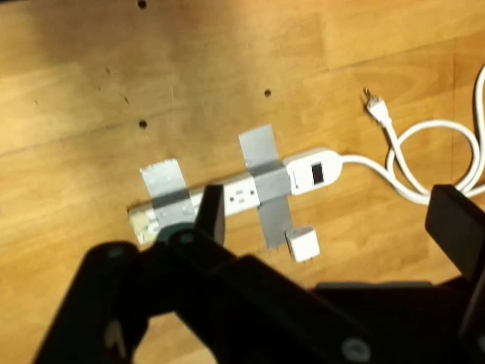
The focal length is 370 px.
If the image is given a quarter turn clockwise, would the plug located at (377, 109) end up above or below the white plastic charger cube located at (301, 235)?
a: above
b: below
b
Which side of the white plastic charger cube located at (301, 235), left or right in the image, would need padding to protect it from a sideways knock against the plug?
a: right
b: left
a
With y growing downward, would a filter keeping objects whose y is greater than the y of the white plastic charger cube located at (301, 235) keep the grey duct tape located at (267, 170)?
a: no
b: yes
a
